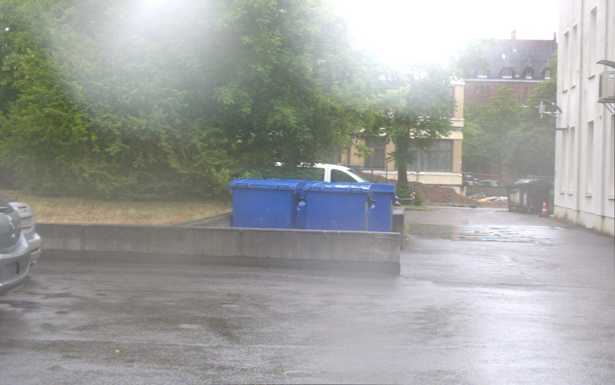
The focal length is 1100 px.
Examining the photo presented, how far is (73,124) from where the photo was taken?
2411 centimetres

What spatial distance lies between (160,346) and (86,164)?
585 inches

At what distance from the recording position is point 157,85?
23.0 metres

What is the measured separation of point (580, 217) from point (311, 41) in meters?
16.9

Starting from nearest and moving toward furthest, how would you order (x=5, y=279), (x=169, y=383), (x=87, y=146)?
(x=169, y=383) < (x=5, y=279) < (x=87, y=146)

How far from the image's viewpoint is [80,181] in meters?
24.1

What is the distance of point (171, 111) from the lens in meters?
22.7

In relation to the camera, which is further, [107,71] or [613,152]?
[613,152]

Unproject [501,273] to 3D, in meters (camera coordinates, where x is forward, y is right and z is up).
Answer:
(17.55, 3.14, -1.34)

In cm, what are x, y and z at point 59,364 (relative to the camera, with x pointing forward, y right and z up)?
(856, -192, -136)

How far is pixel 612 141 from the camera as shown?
103 feet

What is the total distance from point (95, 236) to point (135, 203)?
7996 mm

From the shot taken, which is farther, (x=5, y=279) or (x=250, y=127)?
(x=250, y=127)

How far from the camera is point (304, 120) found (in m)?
24.4

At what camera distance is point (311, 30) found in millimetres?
24052

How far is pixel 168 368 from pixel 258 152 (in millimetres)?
18836

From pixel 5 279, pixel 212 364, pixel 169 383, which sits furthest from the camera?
pixel 5 279

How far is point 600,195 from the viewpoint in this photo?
109ft

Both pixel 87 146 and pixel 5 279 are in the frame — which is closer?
pixel 5 279

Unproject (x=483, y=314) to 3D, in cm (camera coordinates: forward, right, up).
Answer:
(1198, 195, -136)

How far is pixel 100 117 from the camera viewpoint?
2352 cm

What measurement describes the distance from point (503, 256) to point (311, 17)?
7116mm

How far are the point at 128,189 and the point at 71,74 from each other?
2.70m
